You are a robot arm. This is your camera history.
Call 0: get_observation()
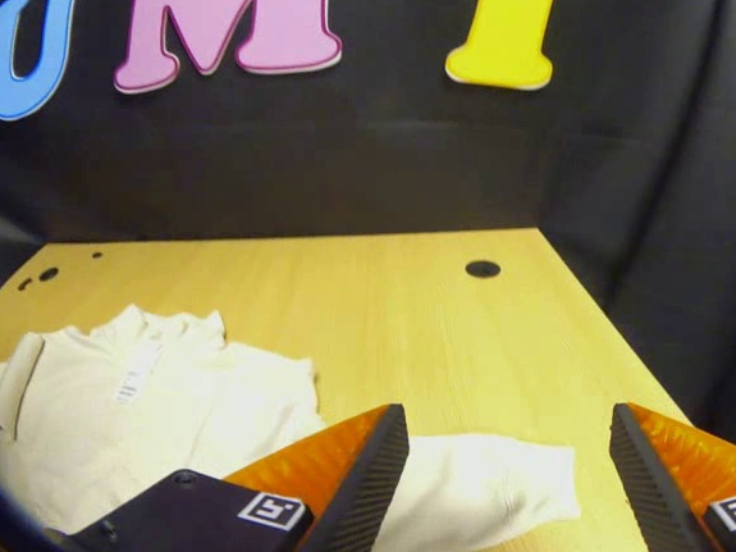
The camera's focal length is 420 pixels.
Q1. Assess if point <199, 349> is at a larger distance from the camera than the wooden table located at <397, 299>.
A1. no

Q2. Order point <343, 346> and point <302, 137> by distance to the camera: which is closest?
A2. point <343, 346>

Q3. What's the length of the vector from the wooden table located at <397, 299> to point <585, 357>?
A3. 10.0 in

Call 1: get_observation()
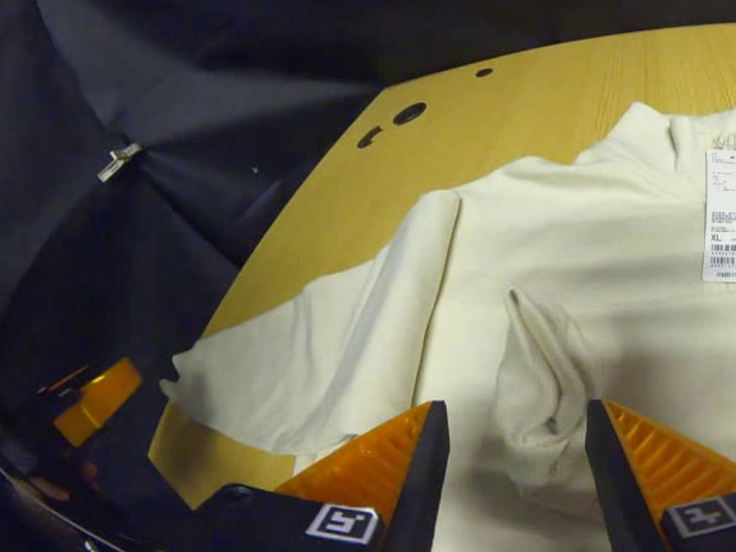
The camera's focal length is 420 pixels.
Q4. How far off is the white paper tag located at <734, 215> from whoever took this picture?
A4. 6.8 in

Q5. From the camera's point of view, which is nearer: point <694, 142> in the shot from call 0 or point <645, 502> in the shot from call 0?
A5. point <645, 502> in the shot from call 0

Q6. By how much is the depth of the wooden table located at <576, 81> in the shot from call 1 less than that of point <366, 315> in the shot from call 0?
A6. 5.7 in

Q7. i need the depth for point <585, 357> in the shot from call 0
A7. 15.7 in

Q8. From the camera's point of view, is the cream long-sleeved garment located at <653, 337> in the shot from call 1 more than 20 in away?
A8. no

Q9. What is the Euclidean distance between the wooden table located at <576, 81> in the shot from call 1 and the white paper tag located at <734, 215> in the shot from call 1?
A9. 11.7 in

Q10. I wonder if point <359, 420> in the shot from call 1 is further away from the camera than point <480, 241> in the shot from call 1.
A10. no

